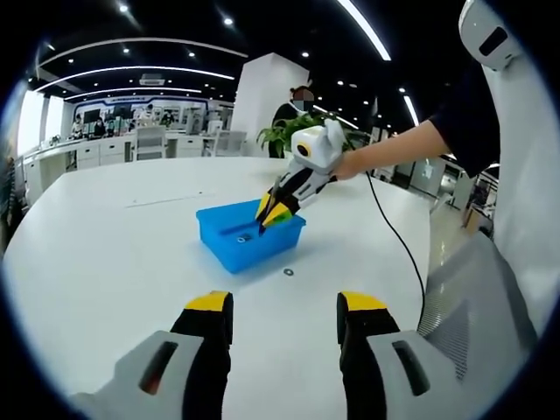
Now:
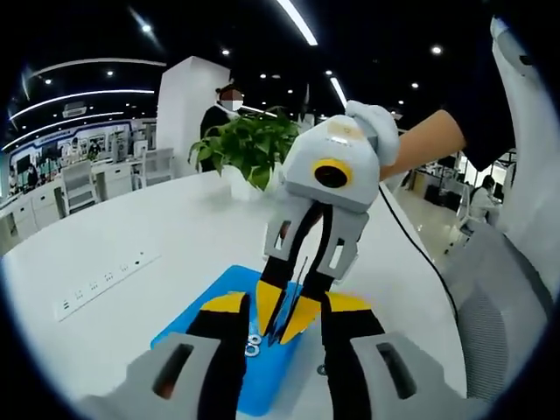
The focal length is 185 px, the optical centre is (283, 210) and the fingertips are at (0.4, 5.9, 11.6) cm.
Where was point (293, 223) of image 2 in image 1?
[291, 174]
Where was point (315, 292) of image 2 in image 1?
[288, 203]
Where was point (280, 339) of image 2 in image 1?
[264, 220]
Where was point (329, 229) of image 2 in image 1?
[306, 179]
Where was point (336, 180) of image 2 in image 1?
[305, 153]
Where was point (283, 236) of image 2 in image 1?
[284, 178]
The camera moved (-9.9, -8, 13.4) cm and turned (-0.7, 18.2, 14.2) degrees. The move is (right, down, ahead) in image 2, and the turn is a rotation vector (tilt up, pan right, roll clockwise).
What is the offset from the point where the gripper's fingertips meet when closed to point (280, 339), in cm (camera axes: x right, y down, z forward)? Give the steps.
Same point in image 1: (264, 220)
Lens distortion: too large to triangulate
Depth by eye ≈ 12.5 cm
Right of the camera ≈ -0.3 cm
Down from the camera ≈ 10.5 cm
Offset = (right, down, depth) - fingertips = (-0.3, 10.5, 12.5) - (0.4, 5.9, 11.6) = (-0.7, 4.6, 0.9) cm
If I closed now, would that point be between the fingertips? no
